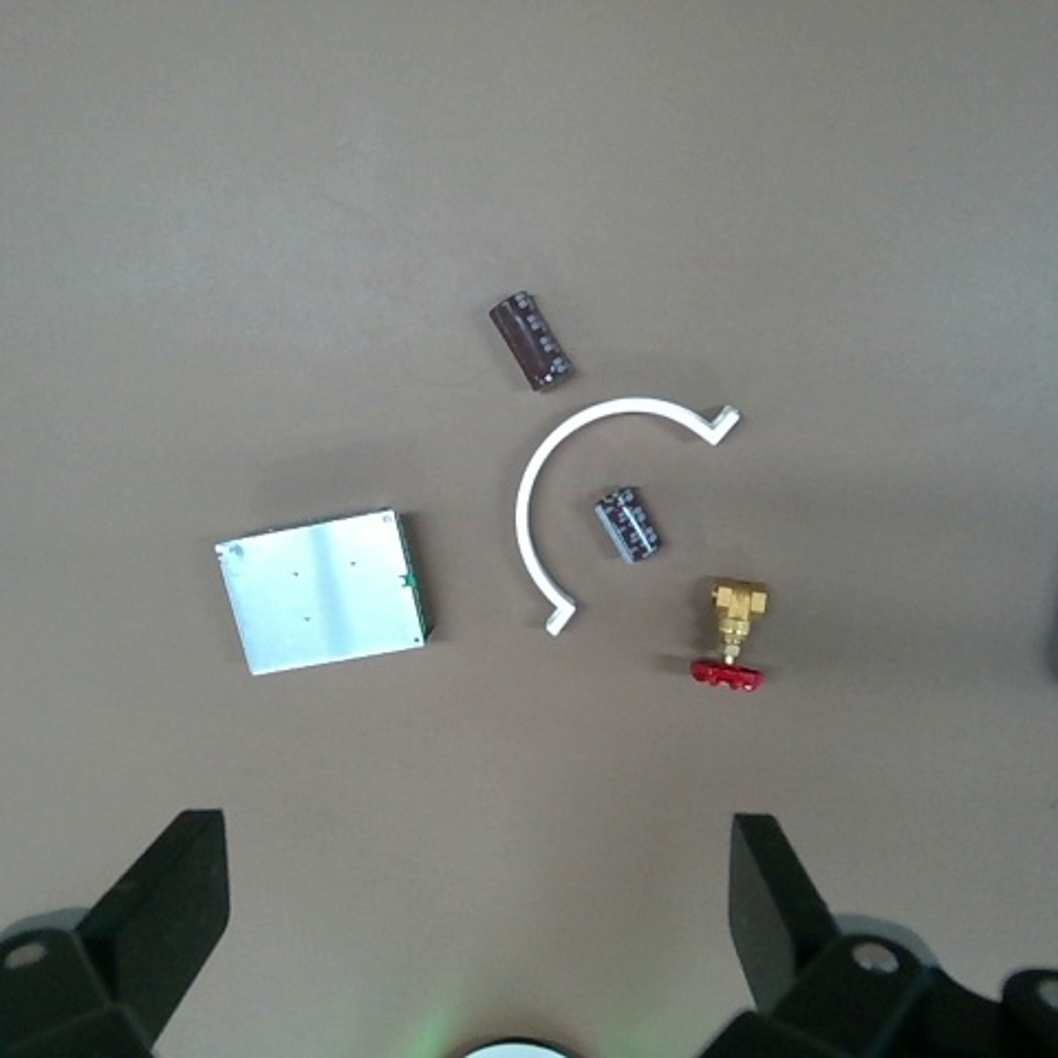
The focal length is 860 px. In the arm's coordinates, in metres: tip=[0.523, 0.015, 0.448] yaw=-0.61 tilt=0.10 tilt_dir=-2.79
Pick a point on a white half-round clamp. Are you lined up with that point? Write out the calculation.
White half-round clamp: pixel (713, 430)
Spot straight below the gripper: (552, 519)
Gap right in the picture ≈ 0.108 m
Gap up in the picture ≈ 0.062 m
Picture right, in the arm's axes = (cos(yaw), sin(yaw)) = (cos(-0.61), sin(-0.61)) = (0.820, -0.573)
Picture up, in the arm's axes = (-sin(yaw), cos(yaw)) = (0.573, 0.820)
Move = gap right × picture right + gap up × picture up = 0.108 × (0.820, -0.573) + 0.062 × (0.573, 0.820) = (0.124, -0.011) m
New position = tip + move = (0.523, 0.015) + (0.124, -0.011) = (0.647, 0.004) m
Distance to move = √(0.124² + (-0.011)²) = 0.124 m
Lined up (within 0.02 m)? 0.124 ≥ 0.02, so no
